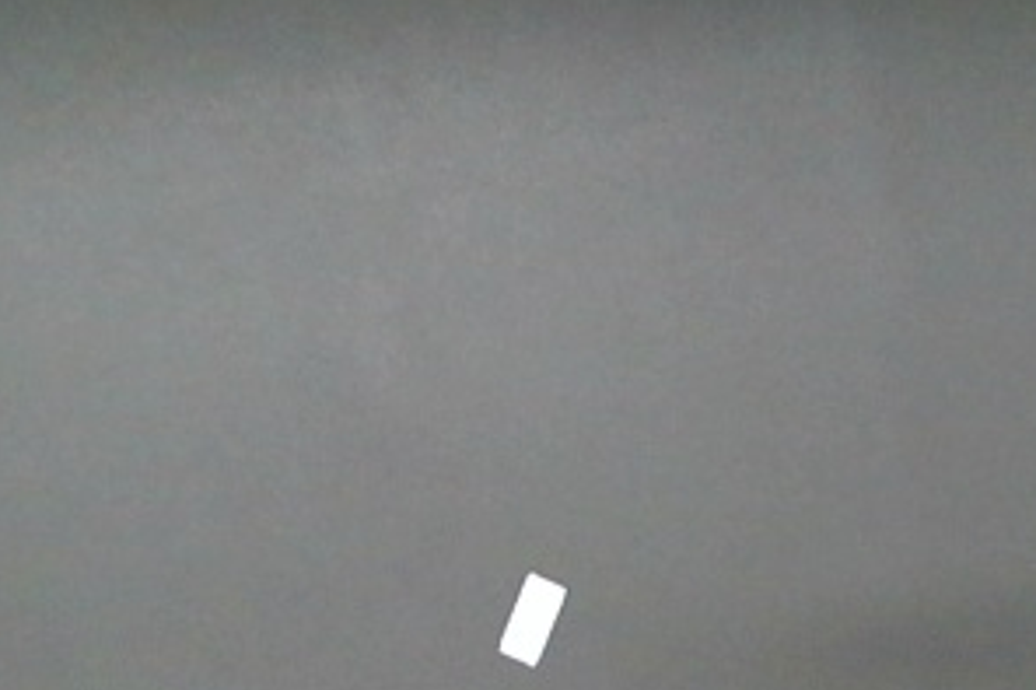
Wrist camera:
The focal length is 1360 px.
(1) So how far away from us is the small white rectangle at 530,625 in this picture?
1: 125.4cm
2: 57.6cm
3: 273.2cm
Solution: 2
